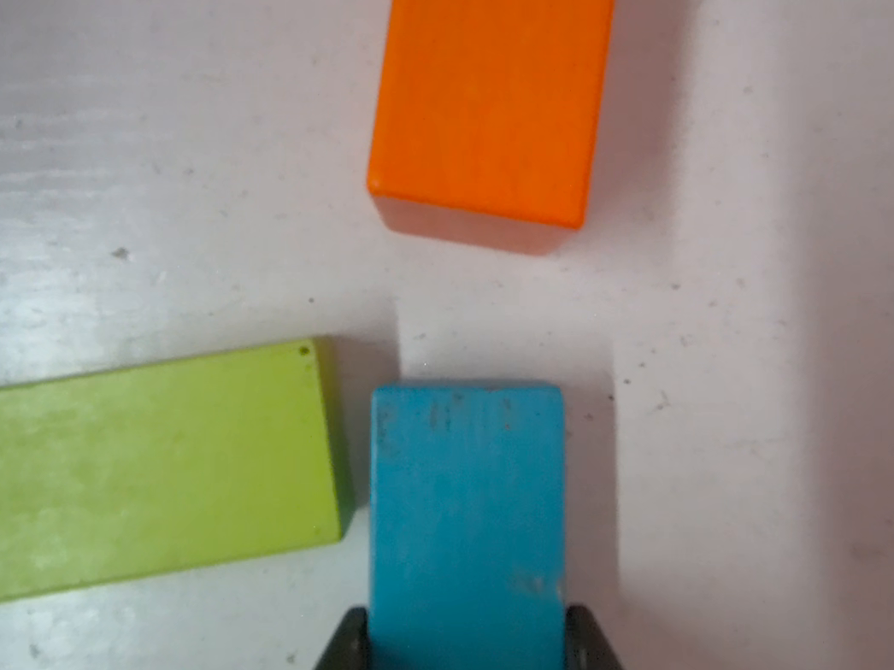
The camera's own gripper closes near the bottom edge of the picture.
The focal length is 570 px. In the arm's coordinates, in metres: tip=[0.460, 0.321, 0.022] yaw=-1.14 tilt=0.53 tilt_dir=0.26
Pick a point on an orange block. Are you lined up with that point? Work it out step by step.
Orange block: pixel (496, 3)
Going straight down, the gripper lands at: (481, 639)
Offset right in the image ~ -0.001 m
Offset up in the image ~ 0.087 m
Image right, in the arm's axes = (cos(yaw), sin(yaw)) = (cos(-1.14), sin(-1.14)) = (0.418, -0.909)
Image up, in the arm's axes = (-sin(yaw), cos(yaw)) = (0.909, 0.418)
Move = offset right * image right + offset up * image up = -0.001 * (0.418, -0.909) + 0.087 * (0.909, 0.418) = (0.079, 0.037) m
Target = tip + move = (0.460, 0.321) + (0.079, 0.037) = (0.539, 0.358) m
Length of the move = sqrt(0.079**2 + 0.037**2) = 0.087 m
Lined up (within 0.02 m)? 0.087 >= 0.02, so no
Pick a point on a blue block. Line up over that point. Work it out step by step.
Blue block: pixel (466, 493)
Going straight down, the gripper lands at: (481, 639)
Offset right in the image ~ -0.004 m
Offset up in the image ~ 0.026 m
Image right, in the arm's axes = (cos(yaw), sin(yaw)) = (cos(-1.14), sin(-1.14)) = (0.418, -0.909)
Image up, in the arm's axes = (-sin(yaw), cos(yaw)) = (0.909, 0.418)
Move = offset right * image right + offset up * image up = -0.004 * (0.418, -0.909) + 0.026 * (0.909, 0.418) = (0.022, 0.015) m
Target = tip + move = (0.460, 0.321) + (0.022, 0.015) = (0.482, 0.336) m
Length of the move = sqrt(0.022**2 + 0.015**2) = 0.027 m
Already lined up (within 0.02 m)? 0.027 >= 0.02, so no
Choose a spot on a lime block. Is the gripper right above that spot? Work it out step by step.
Lime block: pixel (129, 475)
Going straight down, the gripper lands at: (481, 639)
Offset right in the image ~ -0.054 m
Offset up in the image ~ 0.027 m
Image right, in the arm's axes = (cos(yaw), sin(yaw)) = (cos(-1.14), sin(-1.14)) = (0.418, -0.909)
Image up, in the arm's axes = (-sin(yaw), cos(yaw)) = (0.909, 0.418)
Move = offset right * image right + offset up * image up = -0.054 * (0.418, -0.909) + 0.027 * (0.909, 0.418) = (0.002, 0.060) m
Target = tip + move = (0.460, 0.321) + (0.002, 0.060) = (0.462, 0.381) m
Length of the move = sqrt(0.002**2 + 0.060**2) = 0.060 m
Lined up (within 0.02 m)? 0.060 >= 0.02, so no
